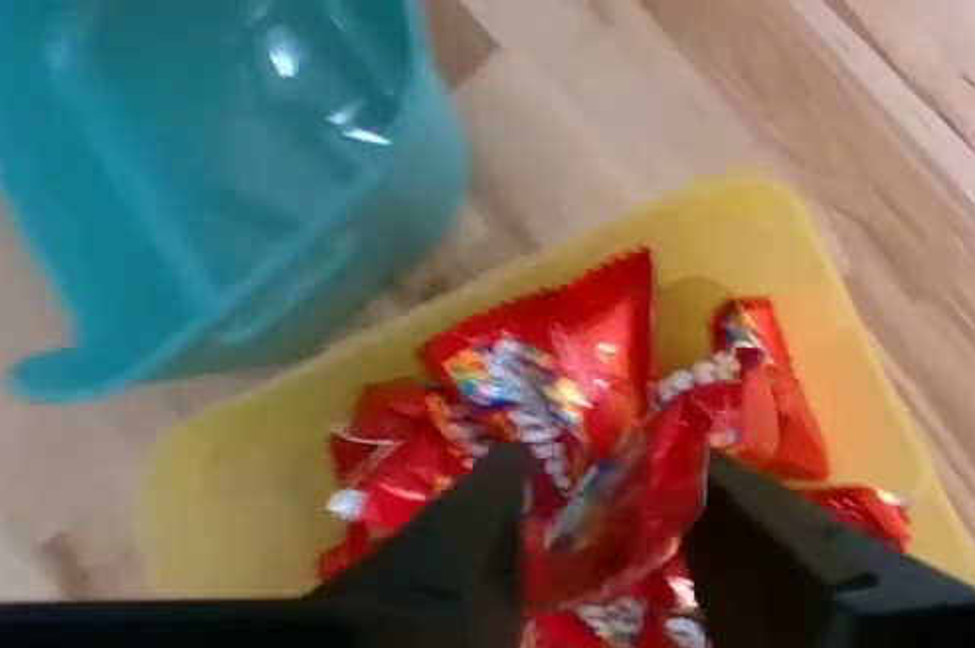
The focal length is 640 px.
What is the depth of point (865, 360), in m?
0.198
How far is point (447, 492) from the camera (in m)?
0.082
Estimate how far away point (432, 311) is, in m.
0.225
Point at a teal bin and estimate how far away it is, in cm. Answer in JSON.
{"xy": [216, 139], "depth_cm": 24.7}
